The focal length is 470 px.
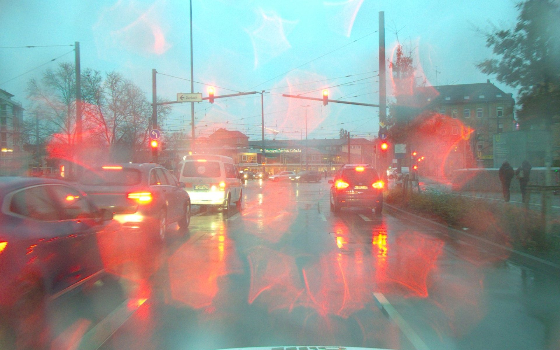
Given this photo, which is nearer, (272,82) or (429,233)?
(429,233)

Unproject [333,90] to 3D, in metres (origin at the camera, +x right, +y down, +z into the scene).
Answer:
(2.99, -4.78, 28.96)

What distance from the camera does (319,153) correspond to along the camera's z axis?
17569 millimetres

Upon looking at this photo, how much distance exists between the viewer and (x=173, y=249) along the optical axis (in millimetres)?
9406

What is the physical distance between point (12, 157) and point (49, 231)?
65.7 m

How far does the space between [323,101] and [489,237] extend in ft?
63.2

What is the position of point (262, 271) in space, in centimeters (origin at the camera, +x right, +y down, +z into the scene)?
(-36, 151, 751)

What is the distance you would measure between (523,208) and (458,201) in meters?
2.71

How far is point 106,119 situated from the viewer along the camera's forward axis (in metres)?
27.1

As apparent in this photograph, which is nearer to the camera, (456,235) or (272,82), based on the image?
(456,235)

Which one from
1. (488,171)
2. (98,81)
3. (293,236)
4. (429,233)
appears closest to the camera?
(293,236)

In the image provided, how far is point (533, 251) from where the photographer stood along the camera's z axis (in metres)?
8.64

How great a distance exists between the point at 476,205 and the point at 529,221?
334 centimetres

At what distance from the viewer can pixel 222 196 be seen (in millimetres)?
17584

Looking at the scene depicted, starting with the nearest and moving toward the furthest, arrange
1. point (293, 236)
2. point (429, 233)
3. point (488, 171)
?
point (293, 236) → point (429, 233) → point (488, 171)

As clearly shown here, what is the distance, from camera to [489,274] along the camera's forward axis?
7178 mm

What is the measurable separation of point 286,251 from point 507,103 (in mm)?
5176

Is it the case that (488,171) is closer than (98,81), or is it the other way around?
(98,81)

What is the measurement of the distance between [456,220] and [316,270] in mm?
6435

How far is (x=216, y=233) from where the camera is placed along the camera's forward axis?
17.5m

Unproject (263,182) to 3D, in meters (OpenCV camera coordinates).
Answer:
(-3.42, 1.60, 76.52)

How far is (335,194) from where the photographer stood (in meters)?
17.5

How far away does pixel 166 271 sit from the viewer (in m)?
7.06
